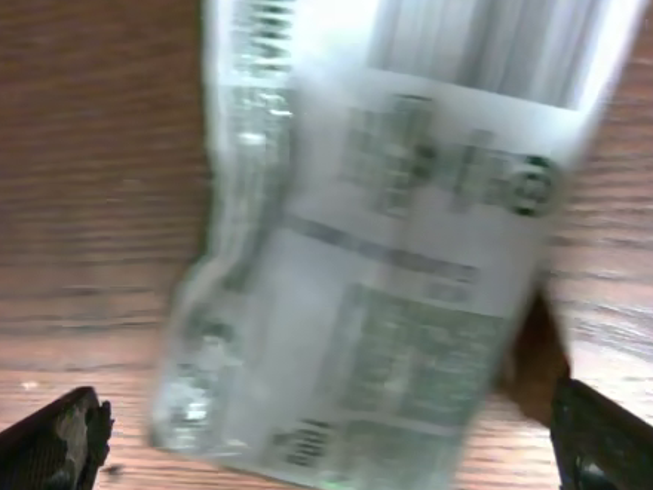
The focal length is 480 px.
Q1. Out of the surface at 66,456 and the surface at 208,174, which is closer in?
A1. The closer one is the surface at 66,456.

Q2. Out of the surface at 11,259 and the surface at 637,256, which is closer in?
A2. The closer one is the surface at 637,256.

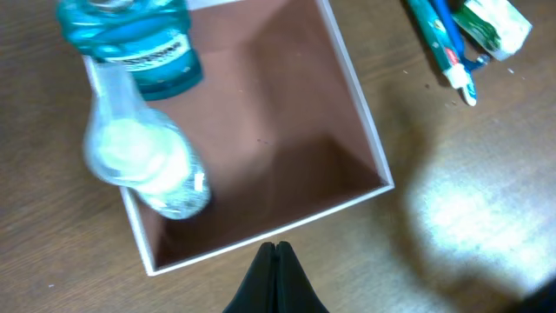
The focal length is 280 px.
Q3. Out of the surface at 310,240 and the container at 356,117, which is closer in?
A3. The closer one is the container at 356,117.

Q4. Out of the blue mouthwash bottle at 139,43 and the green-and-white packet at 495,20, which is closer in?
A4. The closer one is the blue mouthwash bottle.

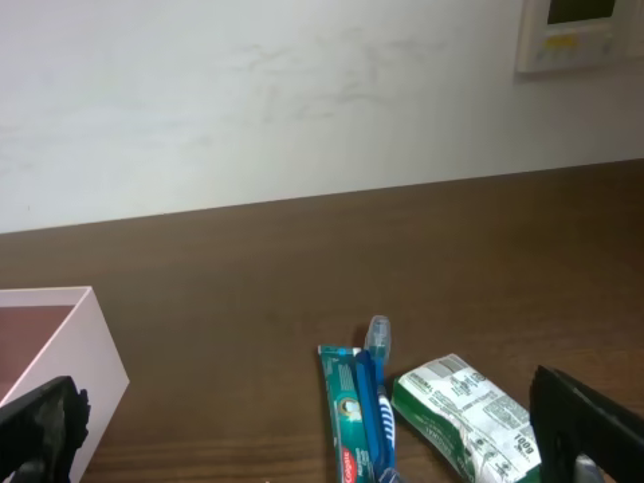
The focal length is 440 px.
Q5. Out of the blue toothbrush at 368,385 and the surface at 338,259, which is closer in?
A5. The closer one is the blue toothbrush at 368,385.

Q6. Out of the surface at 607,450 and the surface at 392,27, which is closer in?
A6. The closer one is the surface at 607,450.

